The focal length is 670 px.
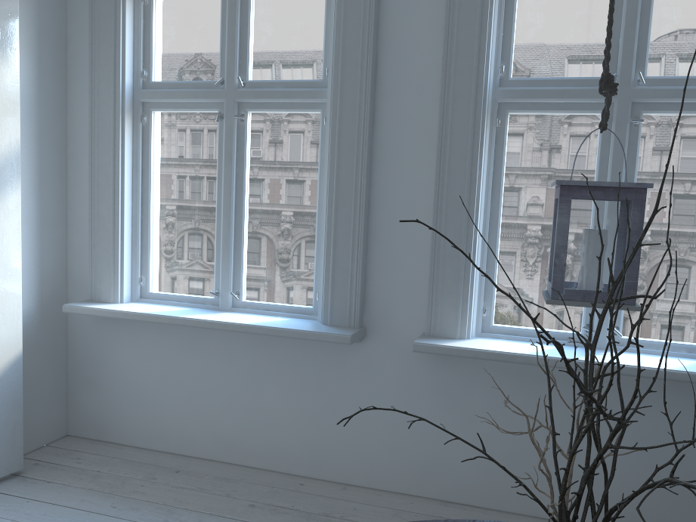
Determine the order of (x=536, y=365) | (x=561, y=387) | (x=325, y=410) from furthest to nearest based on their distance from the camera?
(x=325, y=410), (x=561, y=387), (x=536, y=365)

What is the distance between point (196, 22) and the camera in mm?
3246

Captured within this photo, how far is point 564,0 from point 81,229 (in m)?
2.50

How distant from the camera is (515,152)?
2857 mm

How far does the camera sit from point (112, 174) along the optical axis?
3274 mm

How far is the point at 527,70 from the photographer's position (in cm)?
282

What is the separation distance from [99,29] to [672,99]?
2572 mm

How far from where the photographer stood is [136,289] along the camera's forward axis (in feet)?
11.1

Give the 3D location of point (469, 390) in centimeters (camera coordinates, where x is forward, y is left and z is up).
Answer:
(290, -53, -57)

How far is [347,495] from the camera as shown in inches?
117

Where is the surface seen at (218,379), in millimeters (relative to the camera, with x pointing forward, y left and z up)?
(3260, 633, -581)

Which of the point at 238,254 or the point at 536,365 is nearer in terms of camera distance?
the point at 536,365

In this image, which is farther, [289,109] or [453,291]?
[289,109]

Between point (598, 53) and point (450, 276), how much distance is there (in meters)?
1.07

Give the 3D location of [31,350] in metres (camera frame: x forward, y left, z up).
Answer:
(3.27, 1.55, -0.44)

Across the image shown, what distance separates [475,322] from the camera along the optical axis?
2.88 metres

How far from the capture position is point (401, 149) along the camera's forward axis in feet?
9.57

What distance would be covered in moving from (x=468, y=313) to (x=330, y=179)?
0.84 metres

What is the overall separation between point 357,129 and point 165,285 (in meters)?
1.29

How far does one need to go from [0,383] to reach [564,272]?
2434 mm

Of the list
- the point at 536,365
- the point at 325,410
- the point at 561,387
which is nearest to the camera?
the point at 536,365

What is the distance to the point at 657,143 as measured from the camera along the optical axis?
8.84ft
